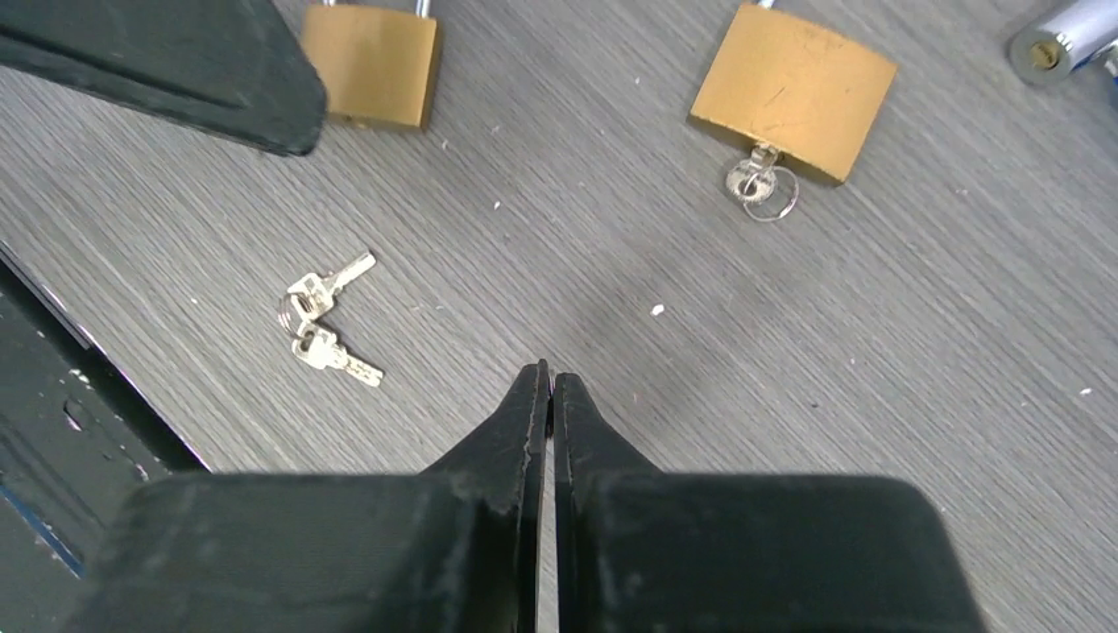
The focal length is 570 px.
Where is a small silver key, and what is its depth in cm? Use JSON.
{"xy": [315, 348], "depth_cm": 24.3}
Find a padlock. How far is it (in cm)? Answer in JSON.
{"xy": [790, 99], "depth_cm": 21.7}
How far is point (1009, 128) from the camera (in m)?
0.23
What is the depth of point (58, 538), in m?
0.25
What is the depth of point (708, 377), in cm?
23.6
